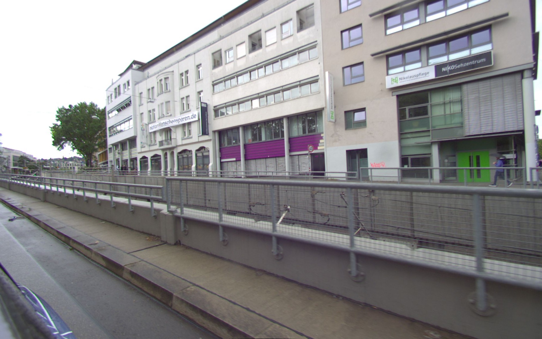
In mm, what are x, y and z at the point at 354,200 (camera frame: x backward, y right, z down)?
(-11150, 3462, 1234)

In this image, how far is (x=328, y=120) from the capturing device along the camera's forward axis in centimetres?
2325

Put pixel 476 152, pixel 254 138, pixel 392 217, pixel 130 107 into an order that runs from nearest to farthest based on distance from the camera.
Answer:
pixel 392 217 < pixel 476 152 < pixel 254 138 < pixel 130 107

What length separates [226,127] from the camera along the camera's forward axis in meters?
33.4

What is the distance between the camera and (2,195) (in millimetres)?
14780

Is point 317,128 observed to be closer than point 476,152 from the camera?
No

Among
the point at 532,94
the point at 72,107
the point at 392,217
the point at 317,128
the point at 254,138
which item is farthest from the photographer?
the point at 72,107

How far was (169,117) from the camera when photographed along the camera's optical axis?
40.5m

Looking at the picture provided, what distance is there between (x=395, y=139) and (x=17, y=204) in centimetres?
2221

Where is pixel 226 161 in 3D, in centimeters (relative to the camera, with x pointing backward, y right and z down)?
(-3471, -497, -86)

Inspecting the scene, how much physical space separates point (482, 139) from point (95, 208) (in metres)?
22.9

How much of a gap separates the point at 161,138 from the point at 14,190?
26862mm

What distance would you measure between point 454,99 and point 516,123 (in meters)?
3.68

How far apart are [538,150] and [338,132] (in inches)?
505

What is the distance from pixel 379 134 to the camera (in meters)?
21.9

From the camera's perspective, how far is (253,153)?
104 feet

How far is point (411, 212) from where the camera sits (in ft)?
32.1

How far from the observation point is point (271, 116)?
28754 millimetres

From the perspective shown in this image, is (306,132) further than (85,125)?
No

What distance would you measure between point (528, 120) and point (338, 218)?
14.0 metres

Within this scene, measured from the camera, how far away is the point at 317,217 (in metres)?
12.3

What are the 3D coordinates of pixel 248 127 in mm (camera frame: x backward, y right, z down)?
(-32829, -2145, -4680)

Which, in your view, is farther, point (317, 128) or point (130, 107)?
point (130, 107)
